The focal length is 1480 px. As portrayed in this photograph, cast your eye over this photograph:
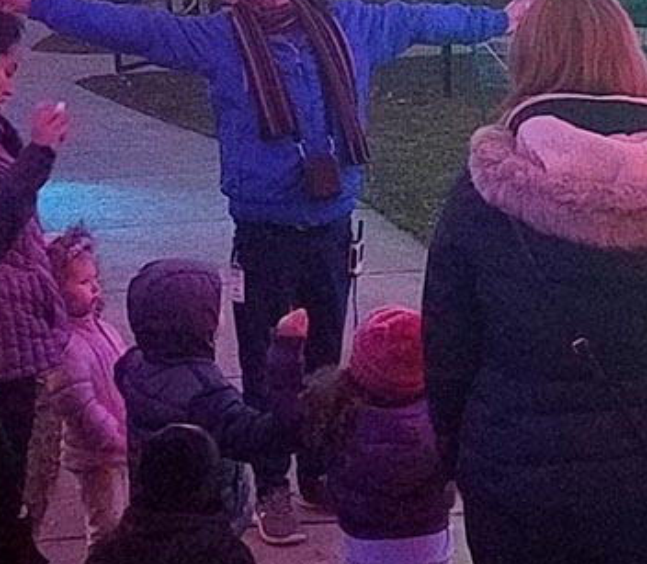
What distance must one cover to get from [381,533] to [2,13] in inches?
65.3

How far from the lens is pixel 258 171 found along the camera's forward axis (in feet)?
14.5

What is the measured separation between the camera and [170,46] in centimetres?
445

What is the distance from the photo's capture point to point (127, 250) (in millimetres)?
8142

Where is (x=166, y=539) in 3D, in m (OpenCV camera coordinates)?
(-0.30, 0.49, 2.86)

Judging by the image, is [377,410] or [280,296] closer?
[377,410]

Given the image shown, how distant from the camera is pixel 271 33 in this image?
4389mm

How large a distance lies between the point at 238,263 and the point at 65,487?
1.02 metres

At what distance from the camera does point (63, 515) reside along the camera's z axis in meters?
4.80

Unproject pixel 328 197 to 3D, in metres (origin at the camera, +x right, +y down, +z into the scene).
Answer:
(0.01, -0.25, 4.44)

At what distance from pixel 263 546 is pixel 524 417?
2.12m

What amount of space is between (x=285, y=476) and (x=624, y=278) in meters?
2.39

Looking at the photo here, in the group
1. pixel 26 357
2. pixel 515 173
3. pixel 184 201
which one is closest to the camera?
pixel 515 173

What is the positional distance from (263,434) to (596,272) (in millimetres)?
1023

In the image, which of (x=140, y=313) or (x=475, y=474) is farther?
(x=140, y=313)

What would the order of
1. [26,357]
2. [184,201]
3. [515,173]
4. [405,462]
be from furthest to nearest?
[184,201] > [26,357] > [405,462] > [515,173]

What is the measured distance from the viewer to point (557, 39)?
8.43 ft

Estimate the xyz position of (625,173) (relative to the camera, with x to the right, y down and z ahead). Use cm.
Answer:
(50, -18, 244)

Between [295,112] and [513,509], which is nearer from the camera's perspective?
[513,509]

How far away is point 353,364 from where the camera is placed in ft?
10.1

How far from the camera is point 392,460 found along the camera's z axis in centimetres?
308

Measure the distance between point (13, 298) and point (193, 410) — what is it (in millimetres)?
586

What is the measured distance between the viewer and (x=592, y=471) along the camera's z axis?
8.32 feet
